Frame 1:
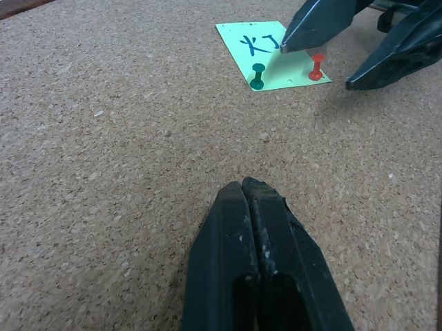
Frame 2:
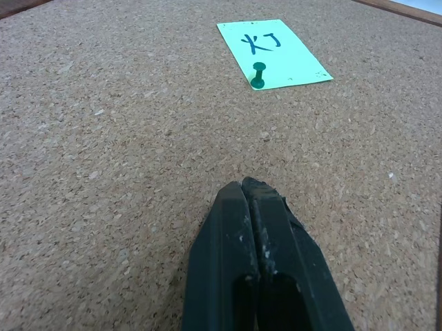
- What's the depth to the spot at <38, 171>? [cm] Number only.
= 10.4
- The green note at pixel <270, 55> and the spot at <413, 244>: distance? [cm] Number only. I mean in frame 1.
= 12.7
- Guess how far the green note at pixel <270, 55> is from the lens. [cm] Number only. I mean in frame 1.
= 16.9
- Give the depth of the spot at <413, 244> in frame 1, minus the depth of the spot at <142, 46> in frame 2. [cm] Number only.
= -6.1
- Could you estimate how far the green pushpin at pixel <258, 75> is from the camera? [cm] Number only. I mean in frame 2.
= 14.4
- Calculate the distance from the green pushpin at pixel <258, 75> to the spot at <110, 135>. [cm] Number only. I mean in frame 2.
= 8.1
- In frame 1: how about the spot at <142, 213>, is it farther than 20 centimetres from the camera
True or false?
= false
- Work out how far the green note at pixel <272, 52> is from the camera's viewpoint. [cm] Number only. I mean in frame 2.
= 17.1
